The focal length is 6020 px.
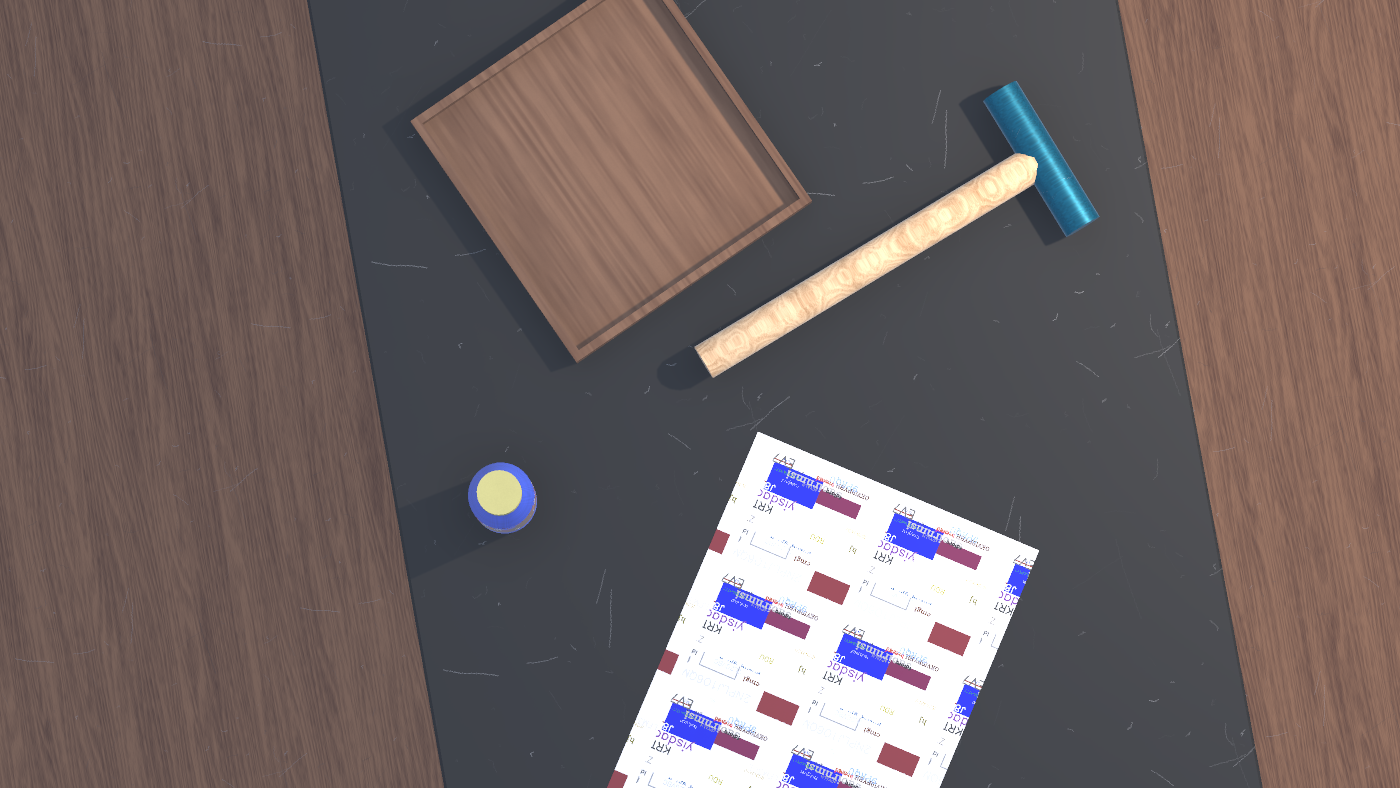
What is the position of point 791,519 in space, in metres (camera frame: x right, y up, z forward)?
(0.063, -0.086, 4.146)

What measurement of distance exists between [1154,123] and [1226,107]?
0.194ft

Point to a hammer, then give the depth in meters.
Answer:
(920, 231), 4.135 meters

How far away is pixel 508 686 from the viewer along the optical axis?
413.9 centimetres

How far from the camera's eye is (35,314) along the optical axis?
4.818 meters

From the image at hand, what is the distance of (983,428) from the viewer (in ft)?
13.617

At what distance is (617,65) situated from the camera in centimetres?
416.6

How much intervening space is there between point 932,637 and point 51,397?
38.16 inches

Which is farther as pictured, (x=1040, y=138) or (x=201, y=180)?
(x=201, y=180)

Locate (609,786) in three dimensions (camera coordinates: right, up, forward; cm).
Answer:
(-6.2, -26.9, 413.3)

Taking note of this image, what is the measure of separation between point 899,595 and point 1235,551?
72.1cm

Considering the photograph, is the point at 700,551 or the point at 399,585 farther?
the point at 399,585

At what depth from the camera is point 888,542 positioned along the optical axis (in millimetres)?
4145

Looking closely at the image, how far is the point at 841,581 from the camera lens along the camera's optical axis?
4143 mm

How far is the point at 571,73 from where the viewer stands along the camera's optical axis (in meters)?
4.166

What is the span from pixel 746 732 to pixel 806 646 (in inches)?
2.83

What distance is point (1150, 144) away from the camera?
482.5 centimetres

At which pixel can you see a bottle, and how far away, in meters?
[502, 497], 4.039 meters
